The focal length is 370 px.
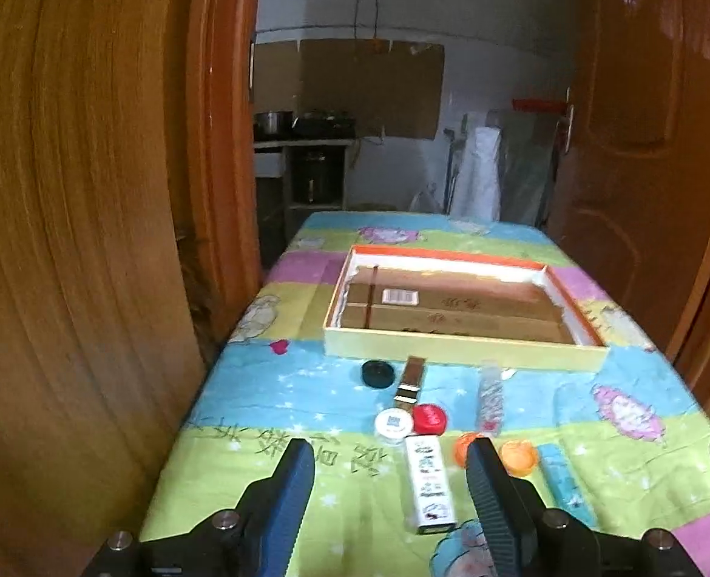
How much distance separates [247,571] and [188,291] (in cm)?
32.9

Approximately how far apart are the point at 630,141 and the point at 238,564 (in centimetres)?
113.1

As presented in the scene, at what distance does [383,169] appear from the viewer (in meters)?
2.32

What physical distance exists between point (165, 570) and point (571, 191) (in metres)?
1.40

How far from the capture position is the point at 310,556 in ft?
0.59

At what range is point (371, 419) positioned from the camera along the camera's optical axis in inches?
11.31

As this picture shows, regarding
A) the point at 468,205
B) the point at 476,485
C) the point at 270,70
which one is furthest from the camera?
the point at 270,70

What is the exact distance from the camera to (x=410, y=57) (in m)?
2.02

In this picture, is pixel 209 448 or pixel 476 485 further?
pixel 209 448

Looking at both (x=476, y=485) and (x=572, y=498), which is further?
(x=572, y=498)

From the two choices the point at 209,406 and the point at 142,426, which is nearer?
the point at 142,426

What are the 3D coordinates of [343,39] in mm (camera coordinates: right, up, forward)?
(-113, 1593, 1979)

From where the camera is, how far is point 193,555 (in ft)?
0.19

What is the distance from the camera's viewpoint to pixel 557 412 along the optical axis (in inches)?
11.34

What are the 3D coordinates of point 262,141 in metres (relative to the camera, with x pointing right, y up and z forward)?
(-0.485, 0.772, 1.796)

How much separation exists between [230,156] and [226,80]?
0.09 metres

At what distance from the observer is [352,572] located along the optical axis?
172 millimetres

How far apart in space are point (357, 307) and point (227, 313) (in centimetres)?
15.2

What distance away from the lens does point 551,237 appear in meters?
1.30

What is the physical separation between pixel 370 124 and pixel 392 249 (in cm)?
194.5

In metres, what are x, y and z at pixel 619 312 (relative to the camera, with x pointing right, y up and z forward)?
(0.404, -0.022, 0.470)

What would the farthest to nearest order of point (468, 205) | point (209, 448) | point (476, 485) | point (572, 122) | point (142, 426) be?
point (468, 205) → point (572, 122) → point (209, 448) → point (142, 426) → point (476, 485)

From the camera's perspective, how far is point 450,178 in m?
2.24
